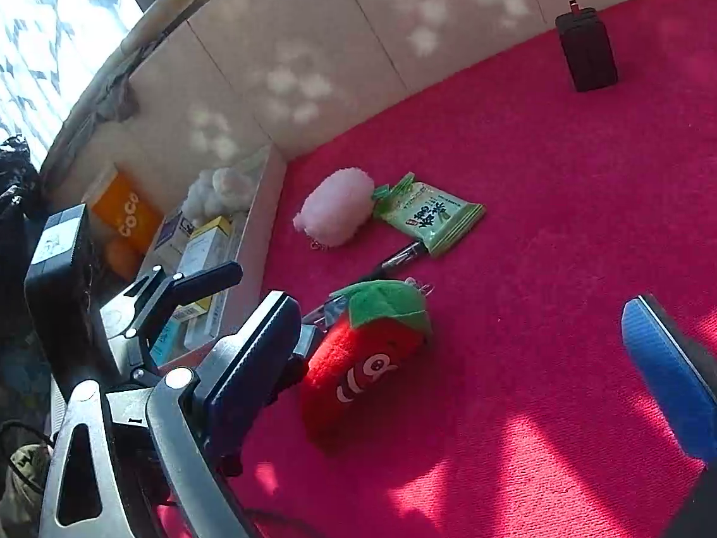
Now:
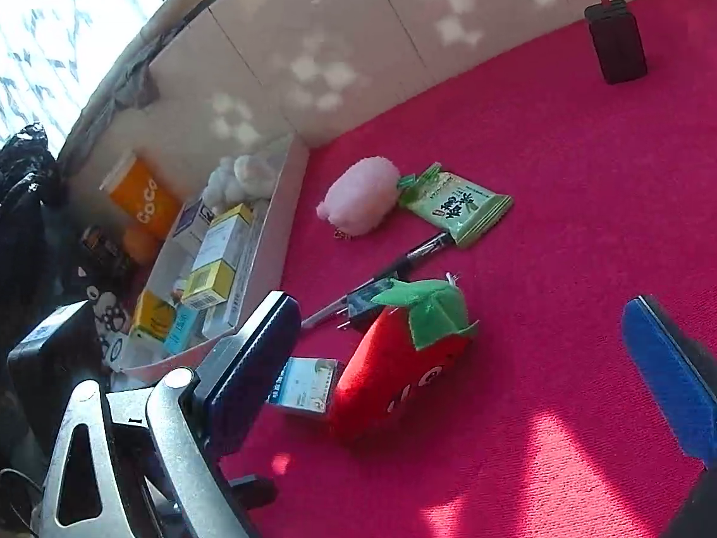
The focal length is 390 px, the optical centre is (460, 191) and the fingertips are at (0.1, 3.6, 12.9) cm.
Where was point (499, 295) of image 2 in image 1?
[472, 302]
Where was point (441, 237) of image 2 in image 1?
[414, 246]
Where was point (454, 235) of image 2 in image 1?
[427, 244]
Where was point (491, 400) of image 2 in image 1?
[465, 404]
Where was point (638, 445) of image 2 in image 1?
[611, 447]
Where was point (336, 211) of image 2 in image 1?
[313, 222]
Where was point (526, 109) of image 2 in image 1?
[497, 118]
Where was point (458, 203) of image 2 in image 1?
[431, 212]
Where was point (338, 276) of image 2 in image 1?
[315, 287]
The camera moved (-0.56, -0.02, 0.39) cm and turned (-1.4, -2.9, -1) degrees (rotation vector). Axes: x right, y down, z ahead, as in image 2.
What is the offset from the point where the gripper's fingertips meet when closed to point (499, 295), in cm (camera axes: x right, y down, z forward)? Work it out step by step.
Same point in image 1: (472, 302)
Lens distortion: small
Without the rotation = (472, 302) rotated by (1.4, 2.9, 1) degrees = (490, 292)
Parallax in x = 490 - 499 = -9 px, too small to triangulate
Estimated depth ≈ 22.9 cm
Right of the camera = (x - centre x) · depth / focal length = (499 - 460) · 22.9 / 390 = 2.3 cm
Down from the camera = (y - centre y) · depth / focal length = (295 - 191) · 22.9 / 390 = 6.1 cm
Offset = (right, down, depth) - fingertips = (2.3, 6.1, 22.9) - (0.1, 3.6, 12.9) = (2.2, 2.5, 10.0) cm
Between the fingers? no
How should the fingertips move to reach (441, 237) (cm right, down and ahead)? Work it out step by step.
Same point in image 1: (414, 246)
Lens distortion: small
Without the rotation = (414, 246) rotated by (1.4, 2.9, 1) degrees = (433, 235)
Parallax in x = 433 - 441 = -8 px, too small to triangulate
Estimated depth ≈ 27.6 cm
Right of the camera = (x - centre x) · depth / focal length = (441 - 460) · 27.6 / 390 = -1.3 cm
Down from the camera = (y - centre y) · depth / focal length = (237 - 191) · 27.6 / 390 = 3.3 cm
Offset = (right, down, depth) - fingertips = (-1.3, 3.3, 27.6) - (0.1, 3.6, 12.9) = (-1.4, -0.3, 14.7) cm
Between the fingers? no
